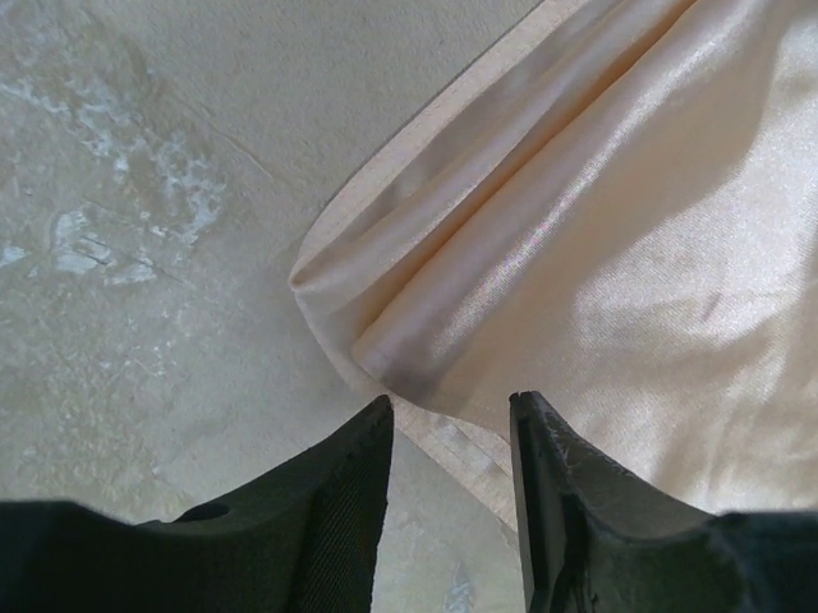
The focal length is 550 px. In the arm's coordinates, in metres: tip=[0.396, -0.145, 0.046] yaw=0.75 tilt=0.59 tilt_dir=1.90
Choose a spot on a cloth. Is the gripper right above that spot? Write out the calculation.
Cloth: at (689, 242)
Spot straight below the gripper: (438, 361)
Gap right in the picture ≈ 0.088 m
Gap up in the picture ≈ 0.036 m
Picture right, in the arm's axes = (cos(yaw), sin(yaw)) = (cos(0.75), sin(0.75)) = (0.732, 0.682)
Picture up, in the arm's axes = (-sin(yaw), cos(yaw)) = (-0.682, 0.732)
Move = gap right · picture right + gap up · picture up = 0.088 · (0.732, 0.682) + 0.036 · (-0.682, 0.732) = (0.040, 0.086) m
Target = tip + move = (0.396, -0.145) + (0.040, 0.086) = (0.436, -0.059) m
Length of the move = √(0.040² + 0.086²) = 0.095 m
Lined up (within 0.02 m)? 0.095 ≥ 0.02, so no
